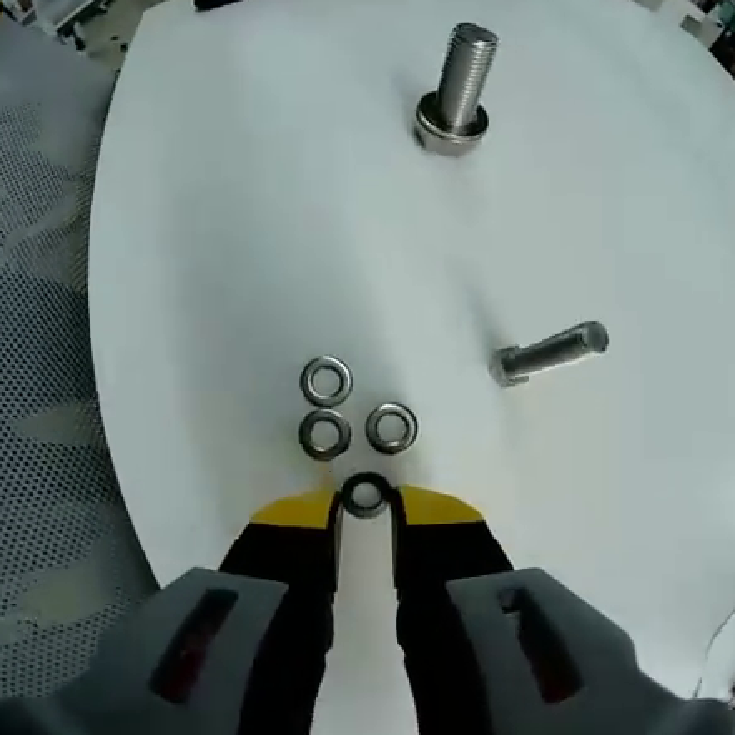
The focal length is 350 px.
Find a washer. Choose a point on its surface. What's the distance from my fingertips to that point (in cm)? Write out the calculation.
Where the fingertips would meet: at (382, 480), depth: about 12.8 cm
Washer: at (323, 363), depth: about 13.3 cm
Forward = object depth - fingertip depth = 13.3 - 12.8 = 0.5 cm
Right of the fingertips: about -2.3 cm
Down from the fingertips: about -4.5 cm
Distance = sqrt(forward^2 + right^2 + down^2) = sqrt(0.5^2 + (-2.3)^2 + (-4.5)^2) = 5.1 cm
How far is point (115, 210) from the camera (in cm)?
15.5
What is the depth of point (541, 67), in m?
0.175
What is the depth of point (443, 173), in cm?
15.1
